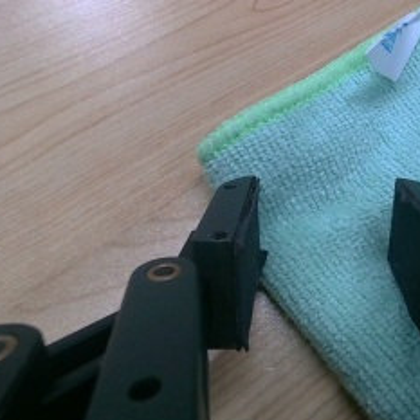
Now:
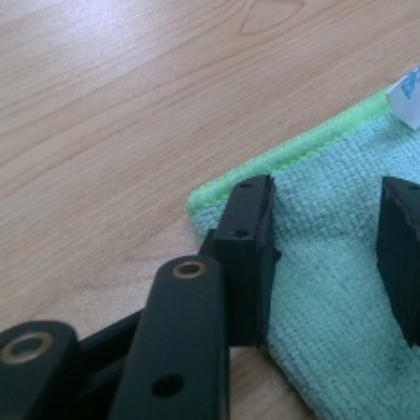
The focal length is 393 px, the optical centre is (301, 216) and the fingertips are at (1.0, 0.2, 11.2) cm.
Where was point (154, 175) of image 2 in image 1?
[175, 143]
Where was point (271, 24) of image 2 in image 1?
[283, 2]
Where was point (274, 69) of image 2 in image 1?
[287, 44]
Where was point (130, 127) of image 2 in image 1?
[150, 96]
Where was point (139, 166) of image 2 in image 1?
[160, 134]
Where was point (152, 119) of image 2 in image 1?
[171, 90]
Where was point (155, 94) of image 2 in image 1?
[173, 66]
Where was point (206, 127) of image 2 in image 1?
[223, 98]
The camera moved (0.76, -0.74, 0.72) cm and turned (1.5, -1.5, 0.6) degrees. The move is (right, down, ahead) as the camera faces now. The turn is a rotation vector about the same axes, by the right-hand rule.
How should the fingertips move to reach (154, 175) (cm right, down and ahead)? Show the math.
Match in image 1: (175, 143)
Lens distortion: small
With the camera's turn undone = (175, 143) rotated by (-1.5, 1.5, -0.6) degrees = (186, 155)
Parallax in x = 186 - 154 = 32 px
Pixels from centre = 186 - 301 = -115 px
Depth = (focal length * move right - pixels from centre * move ahead) / parallax = (393 * 0.76 - (-115) * 0.72) / 32 = (298.68 - (-82.8)) / 32 = 381.48 / 32 = 11.9 cm
Right of the camera = (x - centre x) * depth / focal length = (154 - 301) * 11.9 / 393 = -4.5 cm
Down from the camera = (y - centre y) * depth / focal length = (175 - 216) * 11.9 / 393 = -1.2 cm
From the fingertips = (right, down, depth) - fingertips = (-4.5, -1.2, 11.9) - (1.0, 0.2, 11.2) = (-5.5, -1.4, 0.7) cm
Between the fingers? no
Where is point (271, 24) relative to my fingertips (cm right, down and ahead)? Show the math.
Match in image 1: (283, 2)
Lens distortion: small
With the camera's turn undone = (283, 2) rotated by (-1.5, 1.5, -0.6) degrees = (291, 15)
Parallax in x = 291 - 271 = 20 px
Pixels from centre = 291 - 301 = -10 px
Depth = (focal length * move right - pixels from centre * move ahead) / parallax = (393 * 0.76 - (-10) * 0.72) / 20 = (298.68 - (-7.2)) / 20 = 305.88 / 20 = 15.3 cm
Right of the camera = (x - centre x) * depth / focal length = (271 - 301) * 15.3 / 393 = -1.2 cm
Down from the camera = (y - centre y) * depth / focal length = (24 - 216) * 15.3 / 393 = -7.5 cm
From the fingertips = (right, down, depth) - fingertips = (-1.2, -7.5, 15.3) - (1.0, 0.2, 11.2) = (-2.2, -7.7, 4.1) cm
Between the fingers? no
